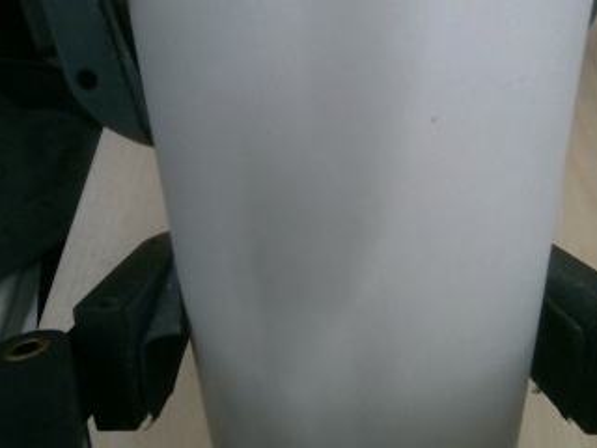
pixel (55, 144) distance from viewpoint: 11 inches.
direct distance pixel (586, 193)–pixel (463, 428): 8 inches.
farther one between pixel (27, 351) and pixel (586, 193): Pixel (586, 193).
